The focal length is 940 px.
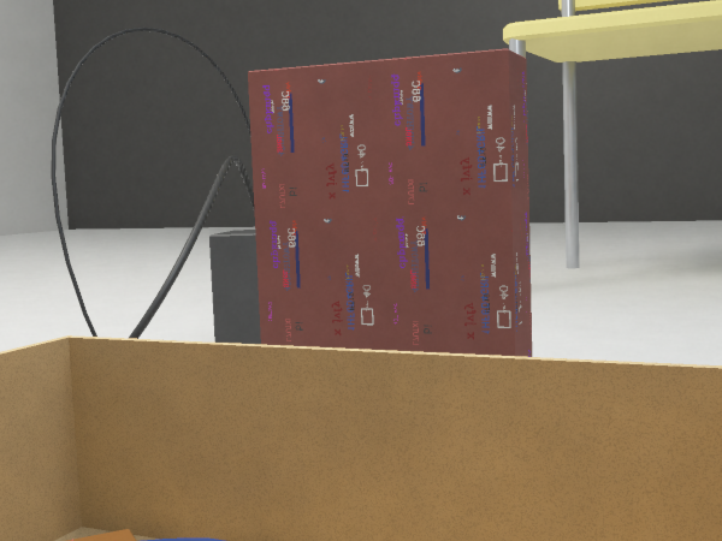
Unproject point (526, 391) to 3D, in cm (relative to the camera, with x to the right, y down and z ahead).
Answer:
(7.9, 5.7, 44.5)

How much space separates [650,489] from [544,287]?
126.0cm

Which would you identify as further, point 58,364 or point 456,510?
point 58,364

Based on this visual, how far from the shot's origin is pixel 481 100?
1.951 feet

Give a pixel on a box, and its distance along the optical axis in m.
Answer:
(394, 203), 0.624 m

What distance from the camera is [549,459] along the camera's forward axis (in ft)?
1.458

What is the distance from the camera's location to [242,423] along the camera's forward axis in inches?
20.27

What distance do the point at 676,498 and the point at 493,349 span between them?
0.202 m

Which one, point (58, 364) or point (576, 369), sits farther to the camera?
point (58, 364)

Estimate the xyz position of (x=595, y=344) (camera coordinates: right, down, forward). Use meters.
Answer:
(0.278, 0.088, 1.116)

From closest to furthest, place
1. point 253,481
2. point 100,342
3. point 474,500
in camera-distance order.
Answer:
point 474,500 < point 253,481 < point 100,342

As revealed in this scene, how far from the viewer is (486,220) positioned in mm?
602

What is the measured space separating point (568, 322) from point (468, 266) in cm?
70.8

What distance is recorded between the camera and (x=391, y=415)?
1.563 ft

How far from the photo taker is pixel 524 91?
0.630 metres

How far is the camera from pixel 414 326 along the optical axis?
62.7 centimetres

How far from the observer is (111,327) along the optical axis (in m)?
1.395

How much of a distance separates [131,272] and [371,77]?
5.756 feet
